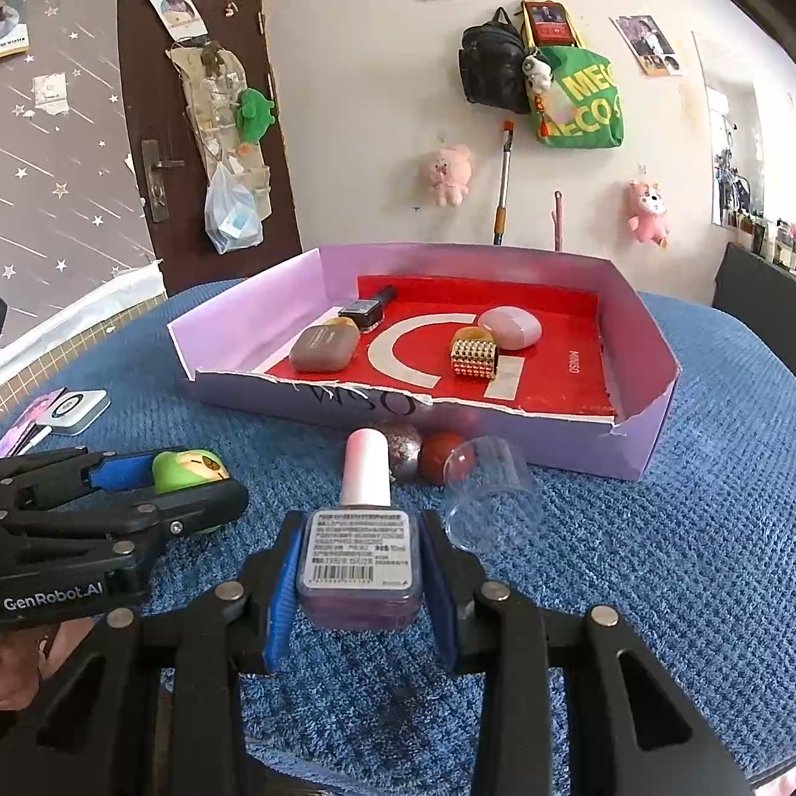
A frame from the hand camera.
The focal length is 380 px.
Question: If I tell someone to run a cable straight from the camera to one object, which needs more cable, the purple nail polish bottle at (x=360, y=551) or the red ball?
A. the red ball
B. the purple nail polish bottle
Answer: A

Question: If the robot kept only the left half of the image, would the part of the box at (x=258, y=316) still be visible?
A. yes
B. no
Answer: A

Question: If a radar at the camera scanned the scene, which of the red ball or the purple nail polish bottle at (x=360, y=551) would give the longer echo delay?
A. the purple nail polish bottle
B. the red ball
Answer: B

